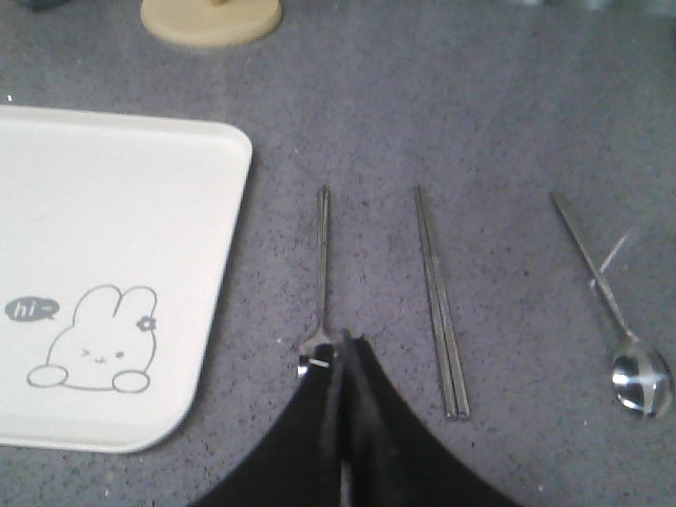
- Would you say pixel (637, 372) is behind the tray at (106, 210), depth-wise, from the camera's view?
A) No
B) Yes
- A) No
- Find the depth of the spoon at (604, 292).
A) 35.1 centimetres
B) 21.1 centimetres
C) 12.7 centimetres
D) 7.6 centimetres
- A) 35.1 centimetres
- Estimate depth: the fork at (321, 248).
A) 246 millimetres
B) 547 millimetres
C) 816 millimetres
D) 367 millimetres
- D) 367 millimetres
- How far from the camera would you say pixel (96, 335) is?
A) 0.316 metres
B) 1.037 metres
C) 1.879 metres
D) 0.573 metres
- A) 0.316 metres
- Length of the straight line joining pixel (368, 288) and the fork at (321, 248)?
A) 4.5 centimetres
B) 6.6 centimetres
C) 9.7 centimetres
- A) 4.5 centimetres
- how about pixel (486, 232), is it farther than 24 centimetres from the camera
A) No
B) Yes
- B) Yes
